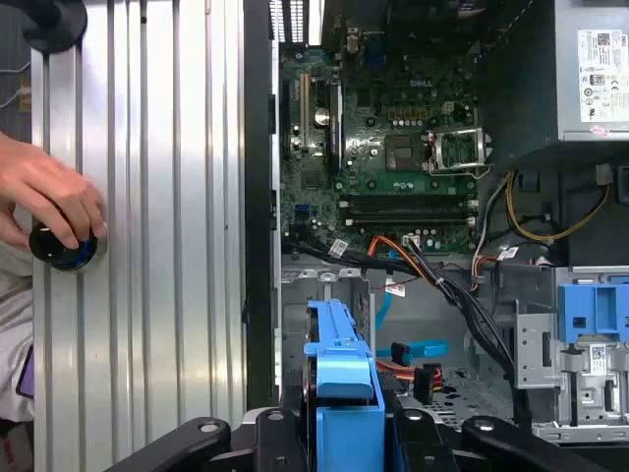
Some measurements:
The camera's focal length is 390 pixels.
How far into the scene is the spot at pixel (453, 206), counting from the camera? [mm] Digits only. 450
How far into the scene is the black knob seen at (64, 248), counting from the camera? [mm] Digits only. 426
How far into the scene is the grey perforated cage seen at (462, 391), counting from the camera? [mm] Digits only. 418
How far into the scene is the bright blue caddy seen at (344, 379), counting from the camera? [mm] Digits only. 117
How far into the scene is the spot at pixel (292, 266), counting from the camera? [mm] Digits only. 469
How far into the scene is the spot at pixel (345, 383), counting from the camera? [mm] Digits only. 116
